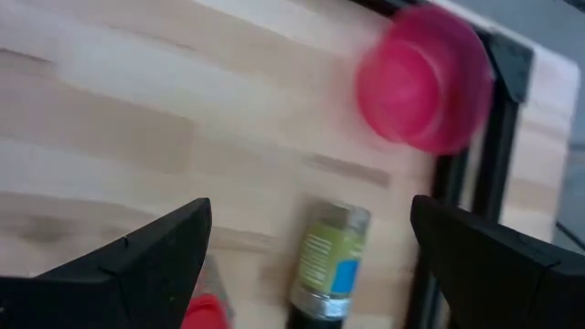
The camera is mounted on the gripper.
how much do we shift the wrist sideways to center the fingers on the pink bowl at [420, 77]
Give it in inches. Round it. Right: 4 inches.
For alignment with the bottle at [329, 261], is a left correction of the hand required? No.
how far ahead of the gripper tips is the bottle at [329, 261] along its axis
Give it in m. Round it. About 0.08 meters.
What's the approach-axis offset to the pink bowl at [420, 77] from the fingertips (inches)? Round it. About 8 inches.
